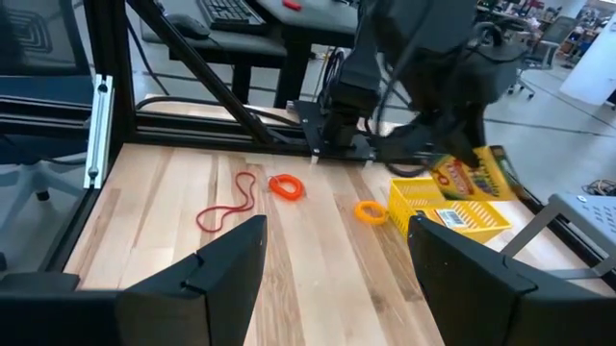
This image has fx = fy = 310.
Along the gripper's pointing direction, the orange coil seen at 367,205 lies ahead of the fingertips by 34.5 centimeters.
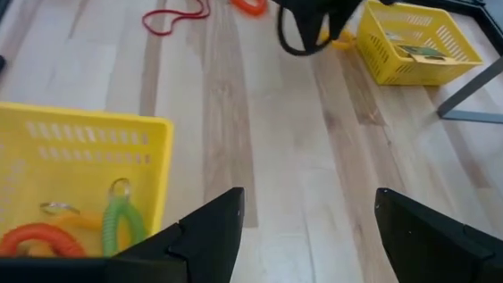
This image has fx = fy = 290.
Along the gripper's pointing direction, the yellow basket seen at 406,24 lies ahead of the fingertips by 37.3 centimeters.
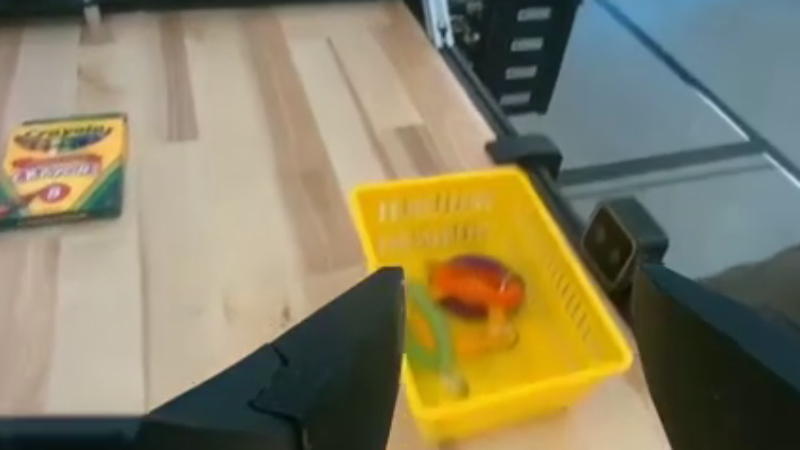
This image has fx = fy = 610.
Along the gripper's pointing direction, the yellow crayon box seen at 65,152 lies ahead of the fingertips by 30.7 centimeters.
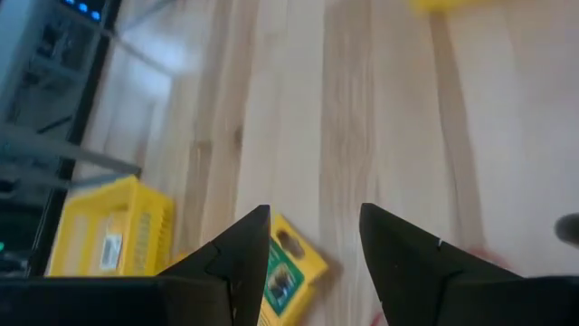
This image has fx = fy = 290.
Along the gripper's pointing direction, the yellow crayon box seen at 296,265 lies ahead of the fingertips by 7.3 centimeters.
